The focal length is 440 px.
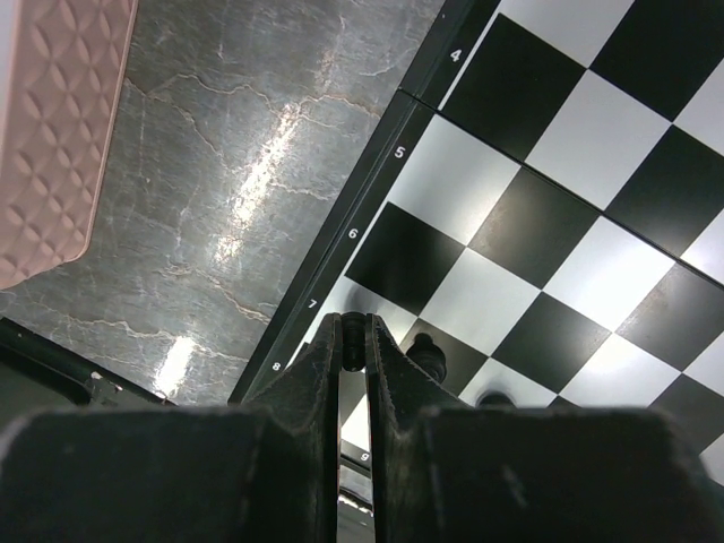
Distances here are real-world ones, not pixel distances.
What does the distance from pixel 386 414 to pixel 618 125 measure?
0.119 m

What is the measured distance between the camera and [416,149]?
0.470ft

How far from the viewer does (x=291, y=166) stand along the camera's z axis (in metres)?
0.165

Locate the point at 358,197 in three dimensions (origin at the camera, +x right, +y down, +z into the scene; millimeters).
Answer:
(-1, -25, 151)

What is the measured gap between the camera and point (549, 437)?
33mm

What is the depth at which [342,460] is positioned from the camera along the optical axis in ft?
0.619

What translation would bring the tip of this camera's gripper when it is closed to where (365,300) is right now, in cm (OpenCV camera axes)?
(0.4, -0.8, 1.3)

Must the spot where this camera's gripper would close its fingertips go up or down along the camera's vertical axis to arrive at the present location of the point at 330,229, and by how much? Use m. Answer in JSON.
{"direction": "up", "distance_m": 0.033}

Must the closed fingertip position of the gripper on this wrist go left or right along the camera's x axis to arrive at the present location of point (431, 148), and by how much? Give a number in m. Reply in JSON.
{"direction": "right", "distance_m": 0.025}

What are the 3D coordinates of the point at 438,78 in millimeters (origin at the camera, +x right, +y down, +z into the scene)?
(24, -60, 136)

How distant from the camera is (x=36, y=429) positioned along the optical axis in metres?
0.033

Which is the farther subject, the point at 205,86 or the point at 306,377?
the point at 205,86

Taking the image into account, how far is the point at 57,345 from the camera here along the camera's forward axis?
20.1 cm

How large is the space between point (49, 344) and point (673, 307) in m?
0.258

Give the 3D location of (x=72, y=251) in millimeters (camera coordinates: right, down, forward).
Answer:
(-115, -8, 175)

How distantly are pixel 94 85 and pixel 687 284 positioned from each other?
0.210 m

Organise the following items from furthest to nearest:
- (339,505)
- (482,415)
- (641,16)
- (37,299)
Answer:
1. (339,505)
2. (37,299)
3. (641,16)
4. (482,415)

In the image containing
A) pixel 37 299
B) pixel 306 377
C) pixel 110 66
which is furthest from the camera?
pixel 37 299

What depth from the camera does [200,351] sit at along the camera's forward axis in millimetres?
195

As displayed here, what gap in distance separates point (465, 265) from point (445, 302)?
0.052 feet

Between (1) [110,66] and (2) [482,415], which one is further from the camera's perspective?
(1) [110,66]

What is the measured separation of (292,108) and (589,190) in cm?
10.5

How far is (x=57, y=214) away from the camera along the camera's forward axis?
154 millimetres

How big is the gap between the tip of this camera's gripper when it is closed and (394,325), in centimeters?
2.2

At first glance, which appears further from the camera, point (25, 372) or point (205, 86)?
point (25, 372)

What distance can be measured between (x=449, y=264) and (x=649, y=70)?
8.3 centimetres

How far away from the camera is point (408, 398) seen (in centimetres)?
8.2
